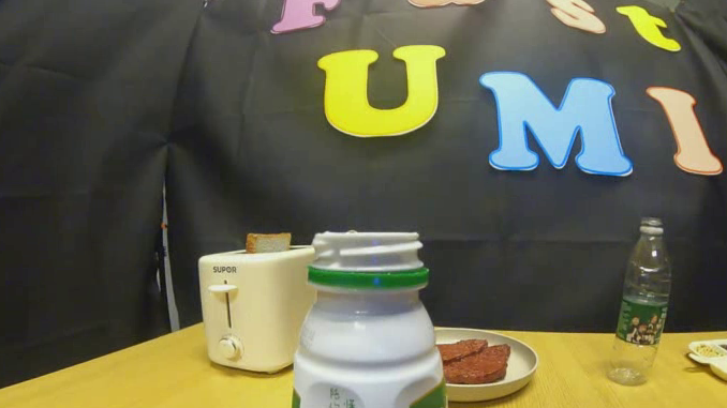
Q1. Estimate the distance that separates the surface at (672, 205) and the surface at (302, 271). Answer in cm. Return JSON.
A1. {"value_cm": 83.8}

Q2. The surface at (484, 99) is less than 100 cm from camera, true? Return JSON.
A2. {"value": true}

Q3. Would you say the surface at (302, 271) lies more than 17 cm from where the camera is? Return JSON.
A3. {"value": true}

Q4. What's the camera depth reading for the surface at (672, 205)? Answer in cm. Return JSON.
A4. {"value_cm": 60.6}

Q5. Let me know the depth of the surface at (450, 395). Answer in cm. Return JSON.
A5. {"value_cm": 25.7}

Q6. Checking: how far is the surface at (431, 166) from my camera right now? Answer in cm. Return JSON.
A6. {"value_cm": 74.3}

Q7. distance the surface at (431, 166) and the surface at (484, 99)
Answer in cm. Return JSON.
A7. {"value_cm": 23.2}

